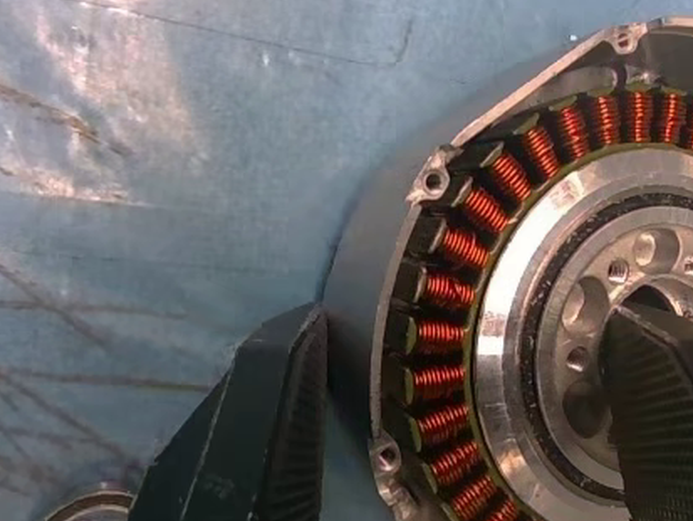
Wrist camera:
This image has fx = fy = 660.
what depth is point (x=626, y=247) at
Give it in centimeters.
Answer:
10.0 cm
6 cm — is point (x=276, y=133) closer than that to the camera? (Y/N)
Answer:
N
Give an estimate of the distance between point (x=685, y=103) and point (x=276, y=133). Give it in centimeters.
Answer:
6.6 cm
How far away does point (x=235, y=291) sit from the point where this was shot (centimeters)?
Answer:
10.7 cm
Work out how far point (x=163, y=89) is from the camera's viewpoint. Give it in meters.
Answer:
0.102 m
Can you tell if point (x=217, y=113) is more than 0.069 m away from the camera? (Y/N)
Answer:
Y
